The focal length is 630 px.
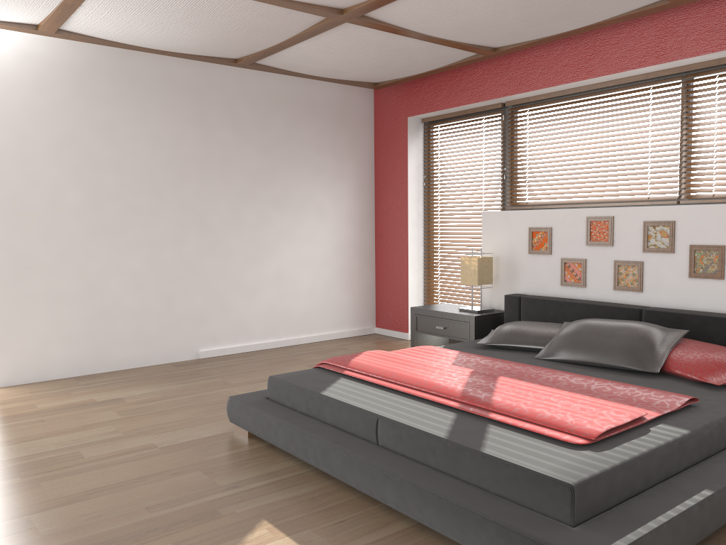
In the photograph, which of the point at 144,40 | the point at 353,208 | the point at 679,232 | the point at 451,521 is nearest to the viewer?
the point at 451,521

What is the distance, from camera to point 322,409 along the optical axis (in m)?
2.92

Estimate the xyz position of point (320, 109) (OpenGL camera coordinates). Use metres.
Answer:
(-0.40, 1.52, -5.87)

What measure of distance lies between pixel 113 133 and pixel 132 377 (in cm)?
184

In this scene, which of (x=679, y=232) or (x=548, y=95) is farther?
(x=548, y=95)

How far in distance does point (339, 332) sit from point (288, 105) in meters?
2.18

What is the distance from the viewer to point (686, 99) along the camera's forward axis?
13.3 feet

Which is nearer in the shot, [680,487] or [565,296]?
[680,487]

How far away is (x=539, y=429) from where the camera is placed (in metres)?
2.34

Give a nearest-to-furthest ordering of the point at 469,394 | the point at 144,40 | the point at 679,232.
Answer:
1. the point at 469,394
2. the point at 679,232
3. the point at 144,40

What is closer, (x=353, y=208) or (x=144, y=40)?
(x=144, y=40)

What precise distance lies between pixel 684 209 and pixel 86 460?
361 centimetres

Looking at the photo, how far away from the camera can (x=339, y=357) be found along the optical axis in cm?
353

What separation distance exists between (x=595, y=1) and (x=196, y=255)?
3443 mm

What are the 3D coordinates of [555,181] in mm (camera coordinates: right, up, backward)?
(1510, 715, -4932)

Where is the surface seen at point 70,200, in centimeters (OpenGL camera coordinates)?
(-213, 52, -458)

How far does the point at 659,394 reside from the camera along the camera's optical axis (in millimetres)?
2726

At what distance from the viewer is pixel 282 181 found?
5.66 m

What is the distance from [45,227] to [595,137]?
4013 mm

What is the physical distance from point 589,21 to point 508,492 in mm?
3119

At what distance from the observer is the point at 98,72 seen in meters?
4.65

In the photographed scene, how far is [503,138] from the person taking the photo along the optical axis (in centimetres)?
527

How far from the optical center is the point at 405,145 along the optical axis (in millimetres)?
5927
